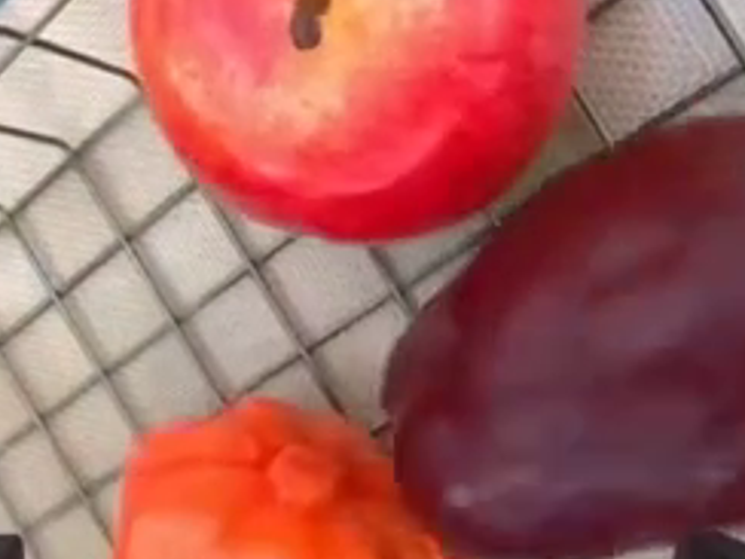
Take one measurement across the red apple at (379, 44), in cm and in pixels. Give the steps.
Physical span ≈ 7.2 cm
Opposite edges: (135, 44), (578, 44)
Span in the image = 578 - 135 = 443 px
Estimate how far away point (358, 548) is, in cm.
18.4
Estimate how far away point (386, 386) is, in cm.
18.7
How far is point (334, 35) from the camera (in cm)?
14.7
